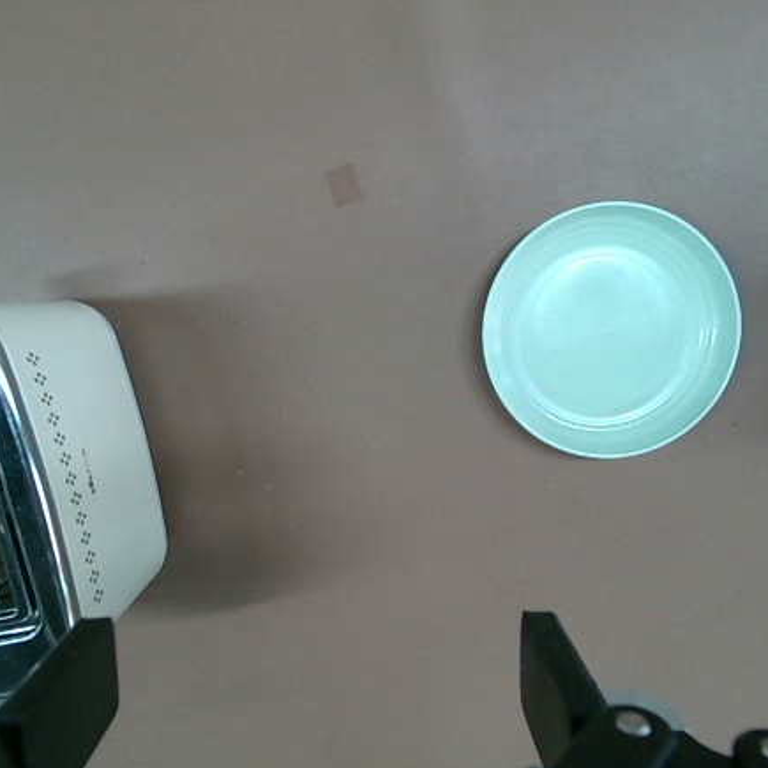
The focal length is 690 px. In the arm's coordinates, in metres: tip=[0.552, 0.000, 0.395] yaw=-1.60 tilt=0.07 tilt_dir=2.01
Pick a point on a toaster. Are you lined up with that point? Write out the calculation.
Toaster: at (60, 454)
Where the gripper would land: (385, 386)
Offset right in the picture ~ -0.201 m
Offset up in the picture ~ -0.020 m
Picture right, in the arm's axes = (cos(yaw), sin(yaw)) = (cos(-1.60), sin(-1.60)) = (-0.029, -1.000)
Picture up, in the arm's axes = (-sin(yaw), cos(yaw)) = (1.000, -0.029)
Move = offset right * picture right + offset up * picture up = -0.201 * (-0.029, -1.000) + (-0.020) * (1.000, -0.029) = (-0.014, 0.202) m
New position = tip + move = (0.552, 0.000) + (-0.014, 0.202) = (0.538, 0.202) m
Length of the move = sqrt((-0.014)**2 + 0.202**2) = 0.202 m
Lined up (within 0.02 m)? 0.202 >= 0.02, so no
